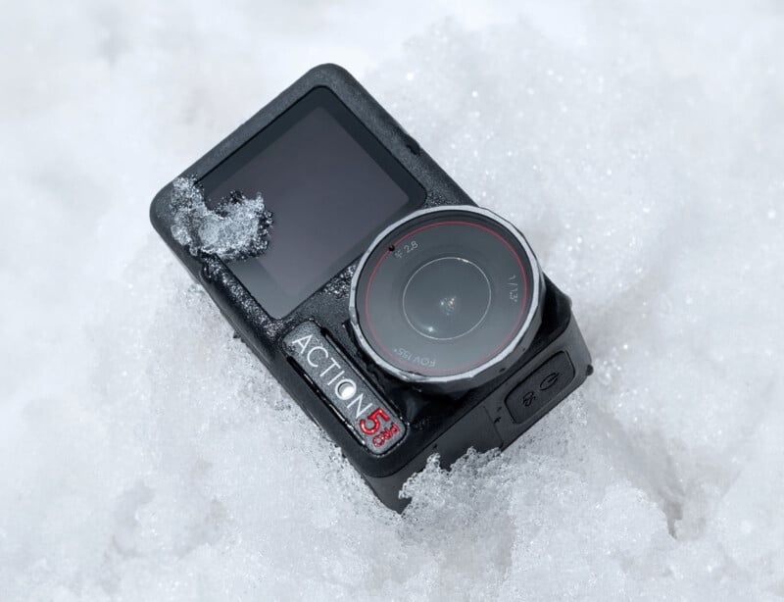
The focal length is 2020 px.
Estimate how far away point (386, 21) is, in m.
0.451
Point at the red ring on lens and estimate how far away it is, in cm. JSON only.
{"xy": [472, 364], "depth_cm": 36.0}
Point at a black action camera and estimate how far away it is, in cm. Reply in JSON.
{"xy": [381, 284], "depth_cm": 37.0}
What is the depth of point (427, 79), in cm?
43.5
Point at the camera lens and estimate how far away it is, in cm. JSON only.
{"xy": [446, 298], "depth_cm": 36.8}
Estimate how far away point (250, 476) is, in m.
0.403
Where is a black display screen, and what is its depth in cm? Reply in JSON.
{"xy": [313, 197], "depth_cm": 38.7}
